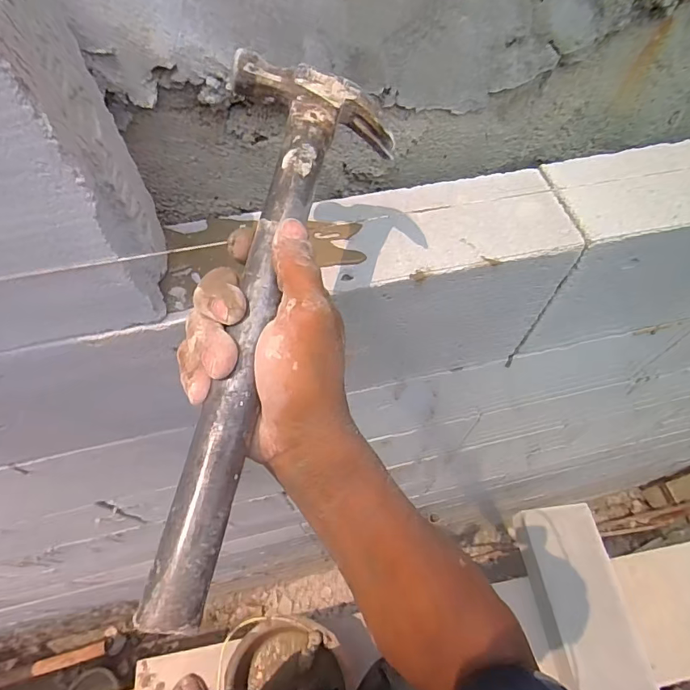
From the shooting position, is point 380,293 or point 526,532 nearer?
point 380,293

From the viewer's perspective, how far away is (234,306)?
0.207m

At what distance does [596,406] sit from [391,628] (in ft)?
2.301

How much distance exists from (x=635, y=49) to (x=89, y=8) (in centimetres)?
41.4

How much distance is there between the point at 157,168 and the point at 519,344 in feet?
1.312

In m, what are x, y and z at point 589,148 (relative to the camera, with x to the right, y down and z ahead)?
(0.249, -0.200, 0.458)

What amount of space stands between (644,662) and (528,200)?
3.854 feet

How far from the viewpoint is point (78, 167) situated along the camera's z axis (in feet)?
0.715

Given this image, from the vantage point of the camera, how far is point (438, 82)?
0.355 meters

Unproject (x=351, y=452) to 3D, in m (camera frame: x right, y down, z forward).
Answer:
(0.003, 0.051, 0.216)

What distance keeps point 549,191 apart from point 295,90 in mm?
246

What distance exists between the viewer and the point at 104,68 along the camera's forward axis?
11.38 inches

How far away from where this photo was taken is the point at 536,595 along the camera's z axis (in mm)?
1133

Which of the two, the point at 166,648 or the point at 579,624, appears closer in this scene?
the point at 579,624

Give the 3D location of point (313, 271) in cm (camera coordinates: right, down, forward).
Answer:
(-1.5, -3.5, 21.3)

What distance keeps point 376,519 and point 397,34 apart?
320 millimetres

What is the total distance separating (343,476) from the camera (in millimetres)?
222

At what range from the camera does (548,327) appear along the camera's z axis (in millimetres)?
480

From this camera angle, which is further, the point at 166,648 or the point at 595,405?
the point at 166,648

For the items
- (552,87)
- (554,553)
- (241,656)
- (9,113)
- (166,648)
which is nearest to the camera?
(9,113)

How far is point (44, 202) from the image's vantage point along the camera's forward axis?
227 millimetres

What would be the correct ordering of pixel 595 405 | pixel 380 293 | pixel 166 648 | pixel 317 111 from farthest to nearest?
pixel 166 648 > pixel 595 405 > pixel 380 293 > pixel 317 111

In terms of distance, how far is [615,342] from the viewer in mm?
730
